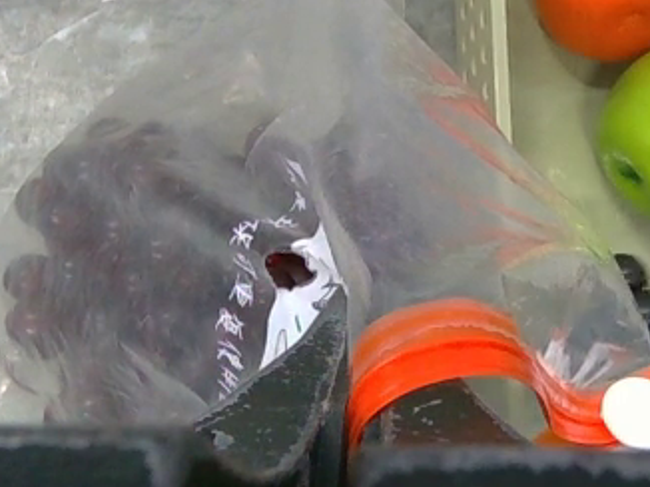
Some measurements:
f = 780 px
The spot at (581, 126) is at a depth of 36.1 cm.
The vector from the spot at (6, 226) to the spot at (483, 74) has a length of 19.7 cm.
The spot at (52, 54) and the spot at (531, 154) are 21.6 cm apart.
In this image, the depth of the spot at (2, 148) is roughly 33.4 cm.
The spot at (483, 74) sits 29.3 cm from the camera.
In camera coordinates, the spot at (52, 54) has a depth of 33.9 cm.
The distance from the camera to the spot at (589, 46) is 33.5 cm.
In this image, the depth of the spot at (531, 154) is roughly 35.8 cm.
